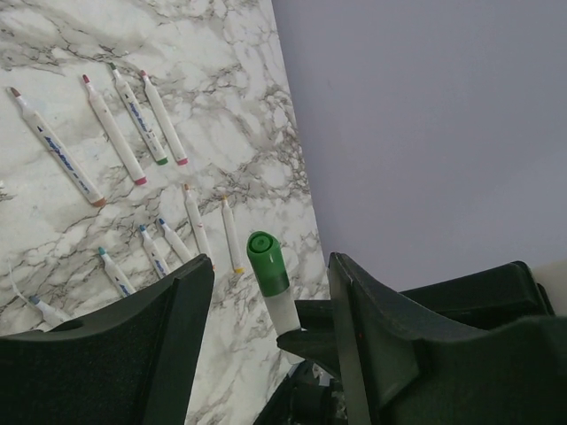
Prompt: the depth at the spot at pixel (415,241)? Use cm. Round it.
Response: 73 cm.

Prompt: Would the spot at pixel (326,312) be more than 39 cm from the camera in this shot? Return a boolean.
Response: False

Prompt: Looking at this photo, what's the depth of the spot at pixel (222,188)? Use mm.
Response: 493 mm.

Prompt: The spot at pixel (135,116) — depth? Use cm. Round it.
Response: 36 cm.

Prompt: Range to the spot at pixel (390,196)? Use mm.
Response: 726 mm.

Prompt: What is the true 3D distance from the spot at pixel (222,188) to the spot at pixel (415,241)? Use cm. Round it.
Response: 44 cm.

